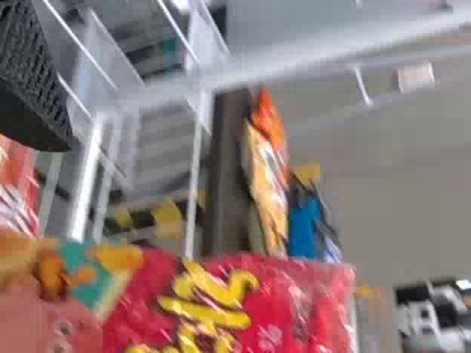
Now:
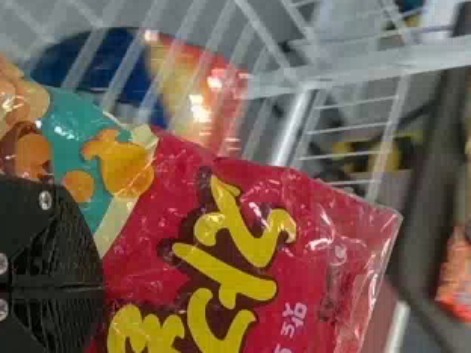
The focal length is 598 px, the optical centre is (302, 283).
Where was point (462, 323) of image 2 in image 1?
out of view
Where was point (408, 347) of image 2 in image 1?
out of view
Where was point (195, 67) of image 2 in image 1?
out of view
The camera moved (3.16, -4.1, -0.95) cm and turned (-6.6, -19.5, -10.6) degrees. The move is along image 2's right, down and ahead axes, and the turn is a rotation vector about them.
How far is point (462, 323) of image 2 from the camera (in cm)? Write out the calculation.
Same point in image 1: out of view, so can't triangulate
Depth ~ 135.1 cm
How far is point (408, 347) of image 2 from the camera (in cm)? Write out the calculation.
Same point in image 1: out of view, so can't triangulate
Depth ~ 286.3 cm
